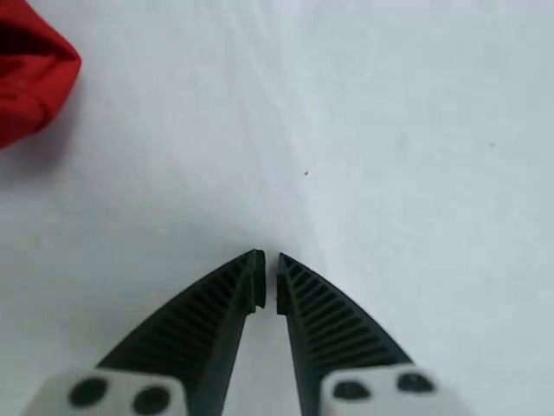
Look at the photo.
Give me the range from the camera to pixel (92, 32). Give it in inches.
4.7 inches
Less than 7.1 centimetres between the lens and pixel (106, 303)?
no
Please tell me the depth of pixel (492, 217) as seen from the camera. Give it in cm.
13.8 centimetres
